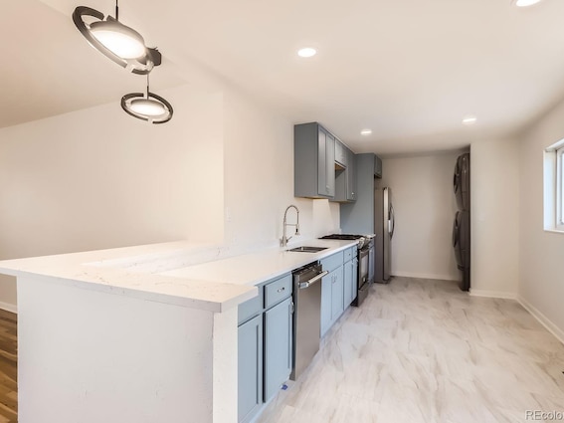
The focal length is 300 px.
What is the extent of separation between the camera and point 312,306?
245cm

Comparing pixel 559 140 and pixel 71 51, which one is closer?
pixel 71 51

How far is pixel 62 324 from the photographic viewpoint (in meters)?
1.18

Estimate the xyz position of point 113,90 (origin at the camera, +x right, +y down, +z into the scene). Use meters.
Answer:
(-1.45, -1.05, 2.58)

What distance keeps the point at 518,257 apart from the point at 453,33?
4039 millimetres

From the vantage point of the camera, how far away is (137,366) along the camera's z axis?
3.27 ft

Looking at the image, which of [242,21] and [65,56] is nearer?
[242,21]

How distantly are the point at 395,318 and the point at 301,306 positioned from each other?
6.18 ft

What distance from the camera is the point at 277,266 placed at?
6.98ft

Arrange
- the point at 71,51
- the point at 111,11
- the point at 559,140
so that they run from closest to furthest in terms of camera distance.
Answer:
the point at 111,11, the point at 71,51, the point at 559,140

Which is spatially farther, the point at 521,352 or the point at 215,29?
the point at 521,352

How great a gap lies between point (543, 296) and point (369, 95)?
3.10 meters

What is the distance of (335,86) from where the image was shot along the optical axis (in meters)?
2.56

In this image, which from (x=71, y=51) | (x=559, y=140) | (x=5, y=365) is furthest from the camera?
(x=559, y=140)

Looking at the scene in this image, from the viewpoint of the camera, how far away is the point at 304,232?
3.98 meters

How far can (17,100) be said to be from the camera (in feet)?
9.20

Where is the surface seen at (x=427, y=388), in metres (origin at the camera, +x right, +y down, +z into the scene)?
(1.04, 1.27, 2.23)

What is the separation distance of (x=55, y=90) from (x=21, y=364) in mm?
2272

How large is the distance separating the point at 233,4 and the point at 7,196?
4.00 meters

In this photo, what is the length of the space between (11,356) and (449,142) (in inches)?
231

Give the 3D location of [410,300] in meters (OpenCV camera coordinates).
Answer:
(1.81, 1.26, 4.39)

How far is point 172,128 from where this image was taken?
8.73 feet

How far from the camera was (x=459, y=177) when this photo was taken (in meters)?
5.10
